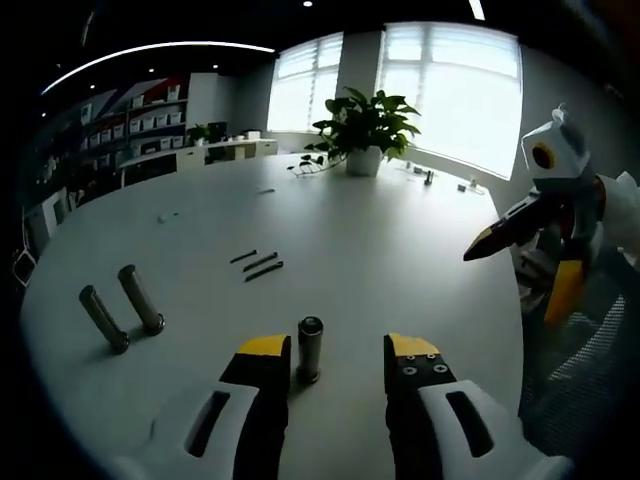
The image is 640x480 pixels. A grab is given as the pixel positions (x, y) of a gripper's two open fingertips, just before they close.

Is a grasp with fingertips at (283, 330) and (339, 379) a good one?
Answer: Yes

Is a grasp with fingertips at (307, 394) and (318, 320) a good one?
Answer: Yes

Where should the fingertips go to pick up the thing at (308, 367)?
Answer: [[281, 351], [337, 355]]

